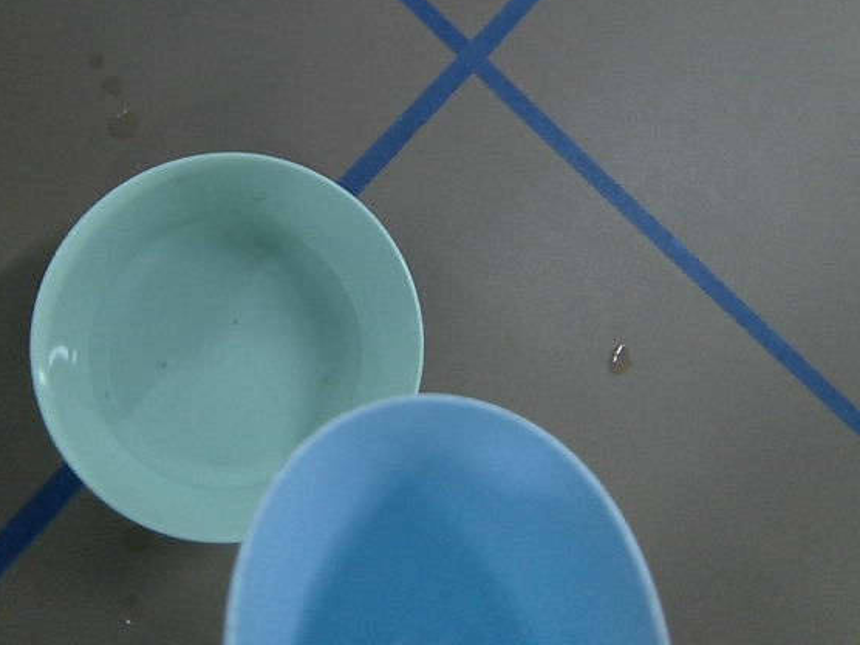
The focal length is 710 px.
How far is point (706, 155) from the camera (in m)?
0.34
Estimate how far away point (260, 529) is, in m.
0.13
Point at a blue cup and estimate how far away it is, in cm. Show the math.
Location: (370, 525)
Opposite edges: (255, 519), (622, 519)
Apparent size = 622 - 255 = 367 px
Physical size ~ 7.3 cm
Distance = focal length * physical size / apparent size = 710 * 7.3 / 367 = 14.1 cm
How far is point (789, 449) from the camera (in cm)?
31.7
